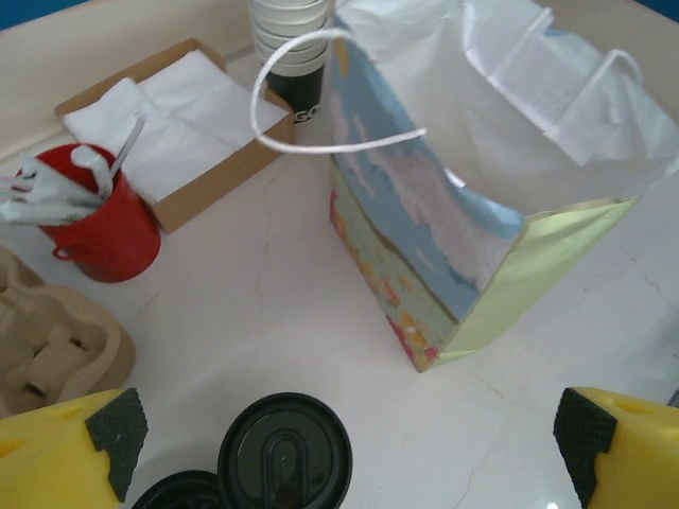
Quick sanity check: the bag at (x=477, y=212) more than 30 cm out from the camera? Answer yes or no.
no
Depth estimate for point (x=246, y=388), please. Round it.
40 cm
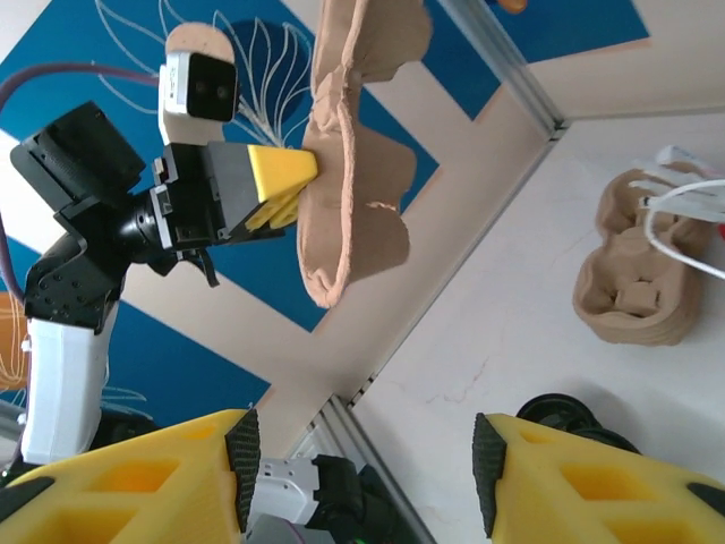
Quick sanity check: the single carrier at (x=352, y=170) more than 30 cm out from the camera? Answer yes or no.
no
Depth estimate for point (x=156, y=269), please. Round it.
38 cm
